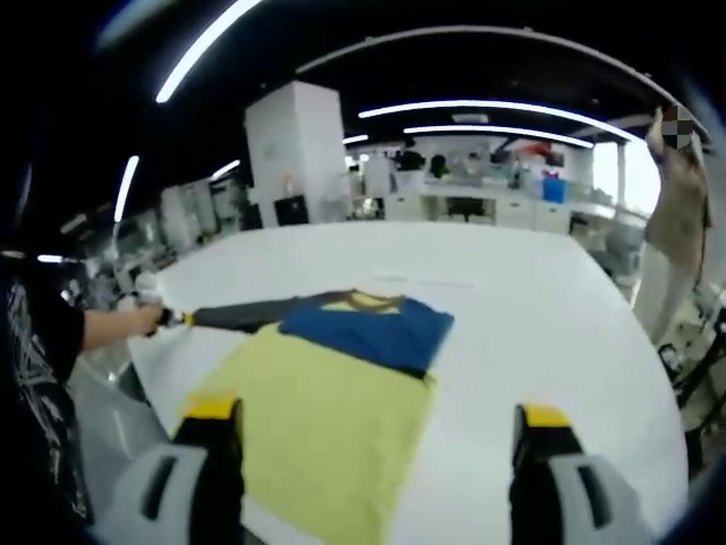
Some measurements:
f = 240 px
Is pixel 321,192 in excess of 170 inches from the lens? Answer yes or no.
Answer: No.
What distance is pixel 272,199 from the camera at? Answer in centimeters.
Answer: 279.6 centimeters.
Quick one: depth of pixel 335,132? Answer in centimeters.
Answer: 282.6 centimeters.
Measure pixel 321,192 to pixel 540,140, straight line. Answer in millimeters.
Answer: 5823 millimeters.
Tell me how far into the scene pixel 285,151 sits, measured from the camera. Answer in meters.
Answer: 2.425 meters.
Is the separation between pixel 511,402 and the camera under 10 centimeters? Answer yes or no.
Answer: No.
